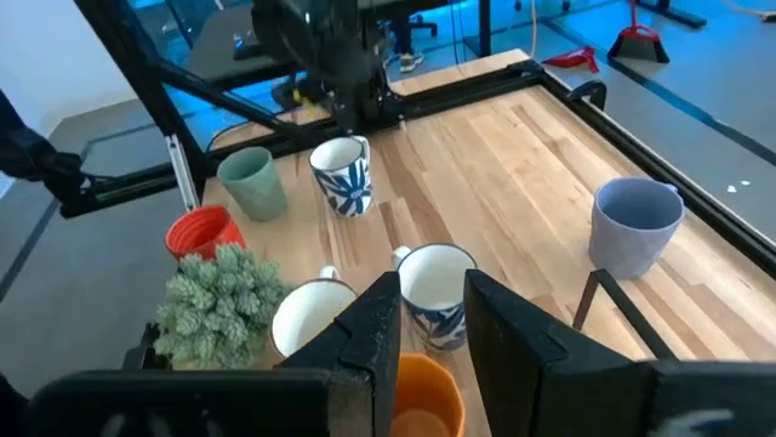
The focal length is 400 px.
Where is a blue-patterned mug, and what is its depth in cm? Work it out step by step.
Position in the image: (432, 266)
Endpoints: (434, 244), (434, 347)
Apparent size = 347 - 244 = 103 px
True size ≈ 11.3 cm
Depth = focal length · true size / apparent size = 400 · 11.3 / 103 = 43.9 cm
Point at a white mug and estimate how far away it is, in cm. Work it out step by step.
Position in the image: (319, 299)
Endpoints: (271, 340), (342, 281)
Apparent size = √((342 - 271)² + (340 - 281)²) = 92 px
True size ≈ 8.7 cm
Depth = focal length · true size / apparent size = 400 · 8.7 / 92 = 37.8 cm
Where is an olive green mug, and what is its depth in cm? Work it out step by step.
Position in the image: (246, 174)
Endpoints: (239, 150), (262, 220)
Apparent size = √((262 - 239)² + (220 - 150)²) = 74 px
True size ≈ 12.3 cm
Depth = focal length · true size / apparent size = 400 · 12.3 / 74 = 66.5 cm
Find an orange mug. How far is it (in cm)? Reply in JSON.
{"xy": [429, 410], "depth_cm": 36.2}
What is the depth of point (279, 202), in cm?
66.5
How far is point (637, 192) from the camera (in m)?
0.470
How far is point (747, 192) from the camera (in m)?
1.655
